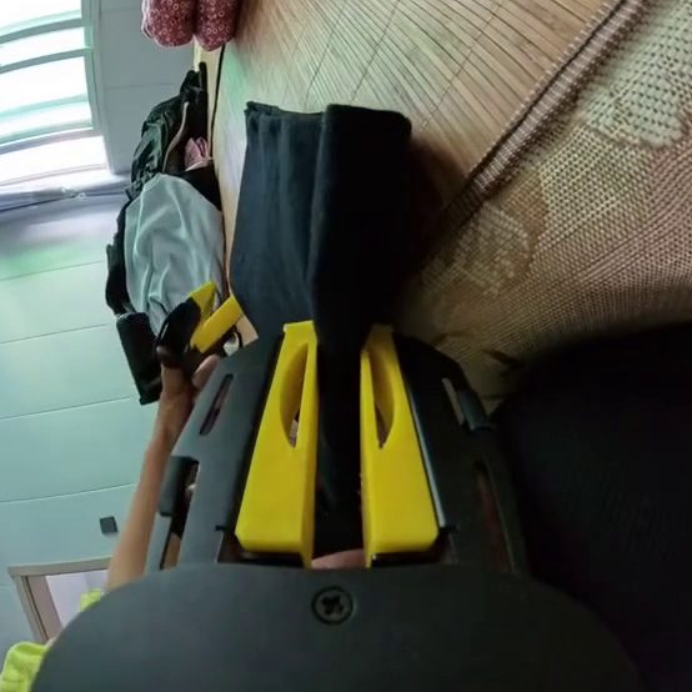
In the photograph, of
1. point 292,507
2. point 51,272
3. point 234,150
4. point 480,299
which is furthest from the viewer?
point 51,272

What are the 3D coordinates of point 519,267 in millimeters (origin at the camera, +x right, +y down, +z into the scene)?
(56, -25, 104)

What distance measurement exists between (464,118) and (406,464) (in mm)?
115

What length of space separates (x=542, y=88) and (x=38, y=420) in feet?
8.860

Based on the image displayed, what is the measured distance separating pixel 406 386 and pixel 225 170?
0.697m

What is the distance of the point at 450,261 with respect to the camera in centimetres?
12.8

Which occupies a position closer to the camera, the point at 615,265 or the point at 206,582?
the point at 206,582

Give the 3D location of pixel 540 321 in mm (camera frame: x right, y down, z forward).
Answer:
(68, -8, 111)

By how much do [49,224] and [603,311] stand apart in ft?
11.166

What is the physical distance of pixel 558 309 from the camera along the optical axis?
10.4cm

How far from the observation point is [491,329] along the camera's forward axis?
126 millimetres

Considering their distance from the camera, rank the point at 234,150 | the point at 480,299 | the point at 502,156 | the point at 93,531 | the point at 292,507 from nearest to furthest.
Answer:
the point at 292,507, the point at 502,156, the point at 480,299, the point at 234,150, the point at 93,531

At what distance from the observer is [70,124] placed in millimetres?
1741

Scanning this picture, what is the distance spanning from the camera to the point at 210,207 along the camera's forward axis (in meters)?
0.726

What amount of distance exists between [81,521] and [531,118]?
2.593 meters

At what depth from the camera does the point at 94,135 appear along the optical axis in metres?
1.889

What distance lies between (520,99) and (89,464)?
252.1 cm

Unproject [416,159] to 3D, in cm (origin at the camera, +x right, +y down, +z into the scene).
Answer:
(3.0, -7.8, 13.2)

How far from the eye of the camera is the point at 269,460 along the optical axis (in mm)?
73

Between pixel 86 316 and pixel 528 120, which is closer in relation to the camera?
pixel 528 120

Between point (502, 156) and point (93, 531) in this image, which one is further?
point (93, 531)

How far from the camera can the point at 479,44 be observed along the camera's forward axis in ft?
0.289

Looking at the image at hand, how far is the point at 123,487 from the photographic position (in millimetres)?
1820
